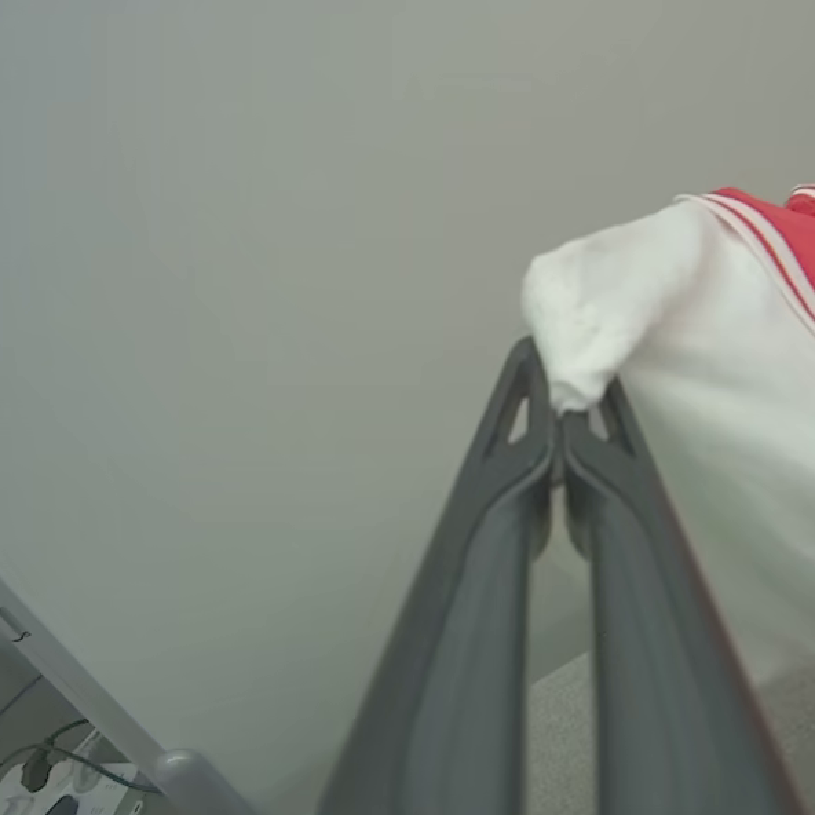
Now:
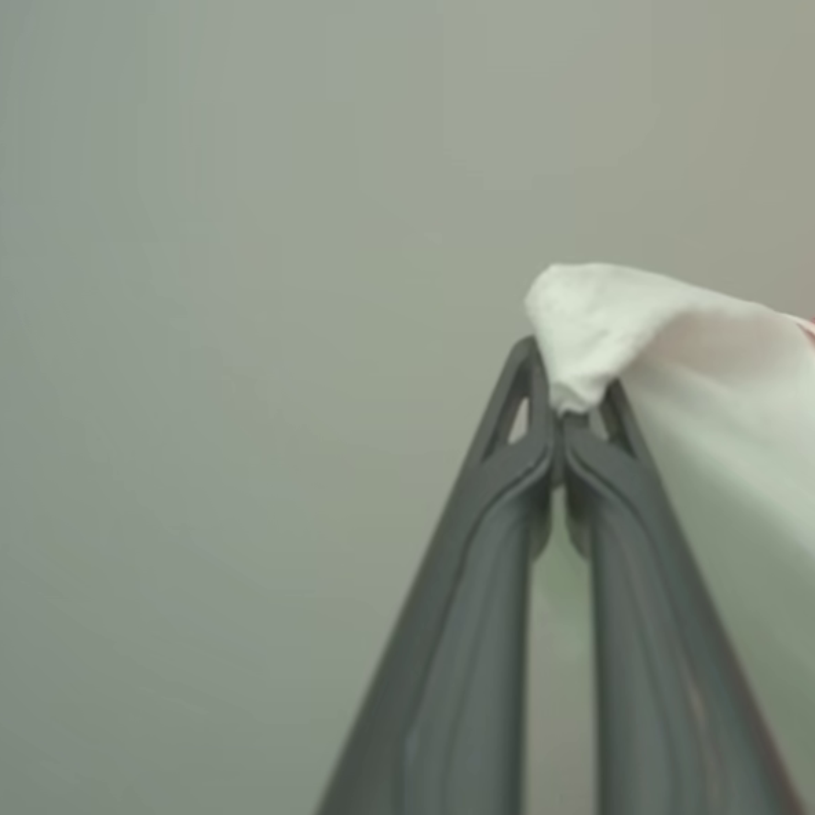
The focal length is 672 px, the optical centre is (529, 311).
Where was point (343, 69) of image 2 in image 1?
out of view
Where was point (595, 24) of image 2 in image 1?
out of view
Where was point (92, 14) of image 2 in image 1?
out of view
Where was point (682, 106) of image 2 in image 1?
out of view
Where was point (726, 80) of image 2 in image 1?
out of view
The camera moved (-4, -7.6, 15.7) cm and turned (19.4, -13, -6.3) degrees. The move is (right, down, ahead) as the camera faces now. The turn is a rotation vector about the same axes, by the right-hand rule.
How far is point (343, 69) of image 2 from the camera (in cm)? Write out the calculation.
In image 1: out of view, so can't triangulate
Depth by eye ≈ 33.7 cm
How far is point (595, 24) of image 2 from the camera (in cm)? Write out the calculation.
In image 1: out of view, so can't triangulate
Depth by eye ≈ 34.5 cm
